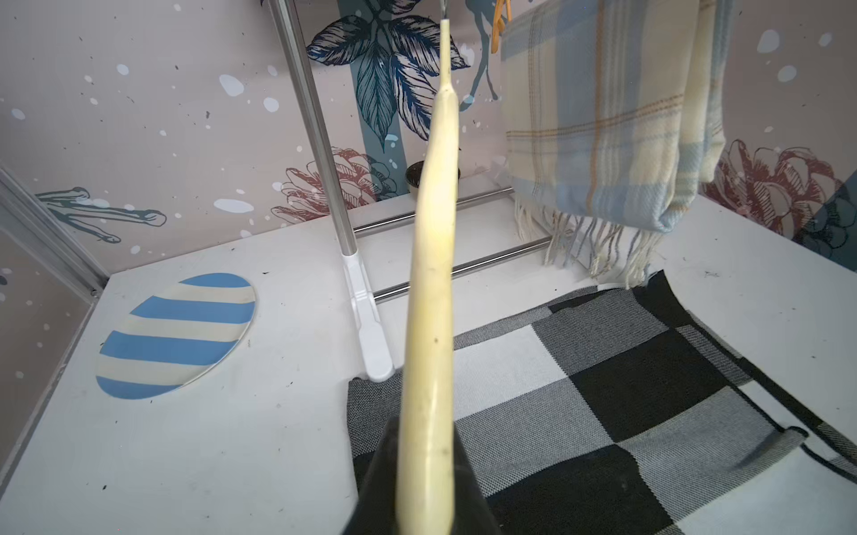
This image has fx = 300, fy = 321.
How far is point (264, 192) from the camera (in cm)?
60.4
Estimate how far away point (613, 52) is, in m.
0.273
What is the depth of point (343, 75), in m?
0.554
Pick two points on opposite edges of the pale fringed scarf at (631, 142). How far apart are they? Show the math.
Actual span: about 24.2 cm
Edges: (508, 142), (724, 142)
Span in pixels = 724 - 508 = 216 px
